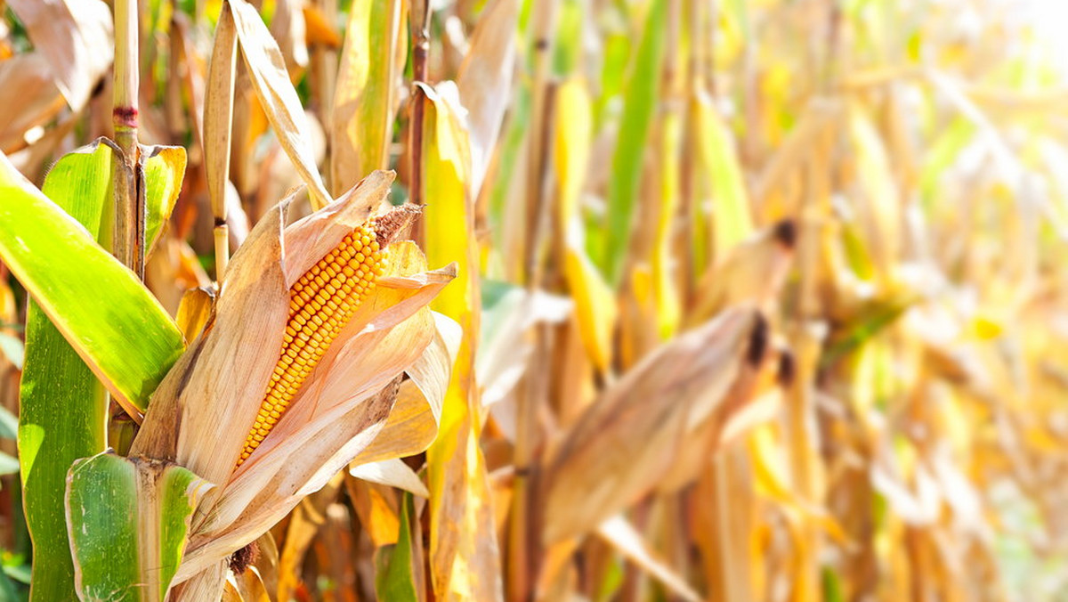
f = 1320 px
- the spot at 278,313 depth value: 25 inches
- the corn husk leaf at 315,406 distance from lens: 26 inches
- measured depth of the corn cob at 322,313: 26 inches
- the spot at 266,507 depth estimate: 25 inches
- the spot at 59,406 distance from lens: 26 inches
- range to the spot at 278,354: 25 inches
